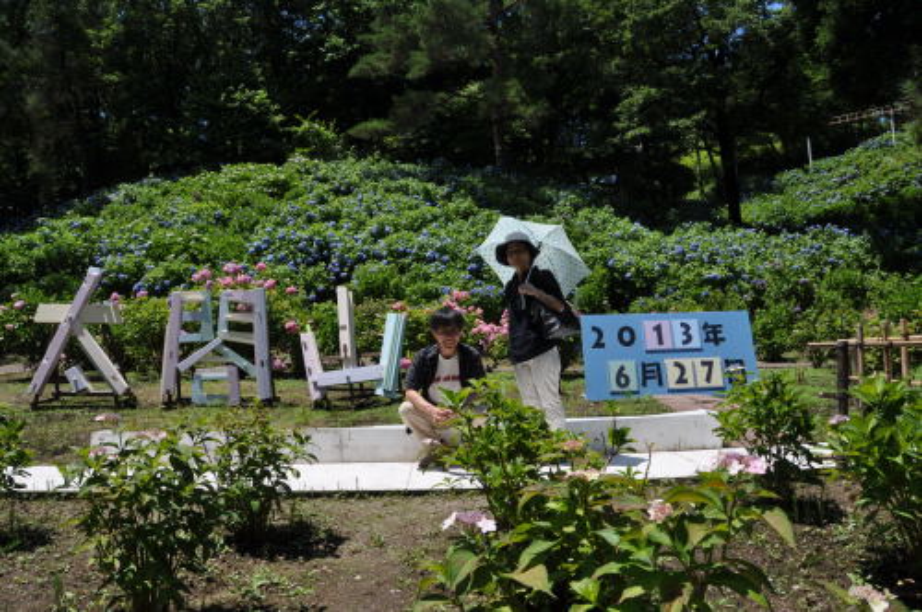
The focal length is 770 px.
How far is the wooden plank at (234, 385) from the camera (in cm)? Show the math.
Edges: (232, 364), (234, 405)
Physical size ≈ 38.3 cm
Size in pixels = √((234 - 232)² + (405 - 364)²) = 41 px
Distance = focal length × physical size / size in pixels = 770 × 38.3 / 41 = 719.3 cm
